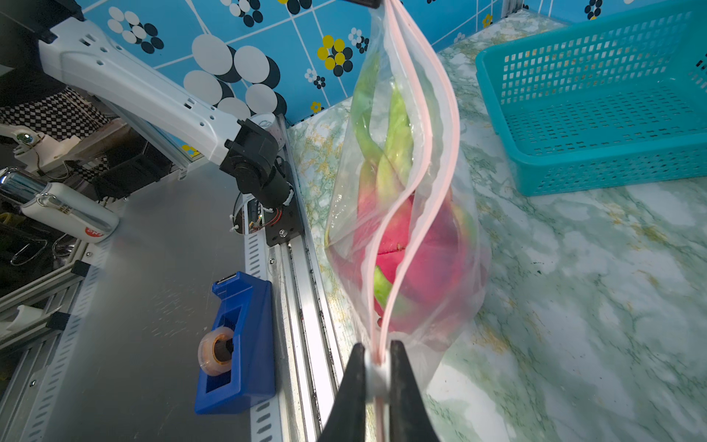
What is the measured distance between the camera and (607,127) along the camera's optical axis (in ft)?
1.314

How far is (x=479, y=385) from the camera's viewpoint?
0.268m

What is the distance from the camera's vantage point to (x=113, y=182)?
0.629m

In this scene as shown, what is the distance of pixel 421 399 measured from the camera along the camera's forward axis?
0.221 feet

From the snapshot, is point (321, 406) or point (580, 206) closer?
point (321, 406)

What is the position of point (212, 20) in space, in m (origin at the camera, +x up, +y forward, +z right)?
(0.363, 0.491, -0.309)

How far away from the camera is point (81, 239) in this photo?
1.825 feet

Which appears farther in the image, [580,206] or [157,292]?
[157,292]

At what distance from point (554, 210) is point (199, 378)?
493mm

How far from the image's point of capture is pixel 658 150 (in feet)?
0.827

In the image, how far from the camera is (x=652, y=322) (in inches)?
10.27

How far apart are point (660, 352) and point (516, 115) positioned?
0.375 meters

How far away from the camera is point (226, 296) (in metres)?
0.344

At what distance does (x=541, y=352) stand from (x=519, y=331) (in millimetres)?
26

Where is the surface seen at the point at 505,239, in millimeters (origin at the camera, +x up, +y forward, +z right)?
(-30, 345, 193)

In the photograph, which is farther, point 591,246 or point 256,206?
point 256,206

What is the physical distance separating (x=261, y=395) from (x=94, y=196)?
29.36 inches

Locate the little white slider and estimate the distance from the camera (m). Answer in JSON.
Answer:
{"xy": [377, 373], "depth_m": 0.080}
